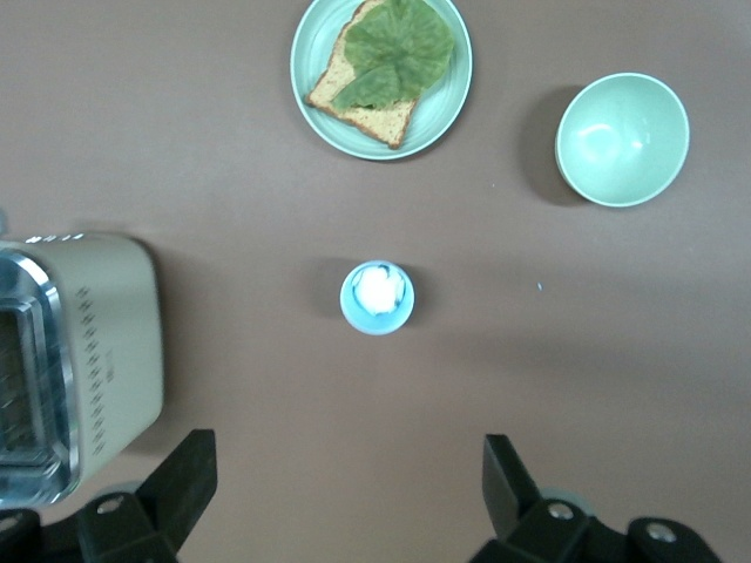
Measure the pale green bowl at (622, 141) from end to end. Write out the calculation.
Physical size ≈ 13.5 cm
Edges: (578, 95), (667, 184)
Apparent size = √((667 − 578)² + (184 − 95)²) = 126 px
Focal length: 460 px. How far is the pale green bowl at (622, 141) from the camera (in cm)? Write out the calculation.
Depth = focal length × physical size / apparent size = 460 × 13.5 / 126 = 49.3 cm
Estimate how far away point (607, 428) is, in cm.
57.9
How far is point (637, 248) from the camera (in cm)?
54.1
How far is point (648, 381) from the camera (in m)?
0.567
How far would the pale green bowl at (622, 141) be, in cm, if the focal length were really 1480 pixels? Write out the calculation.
Depth = focal length × physical size / apparent size = 1480 × 13.5 / 126 = 158.6 cm
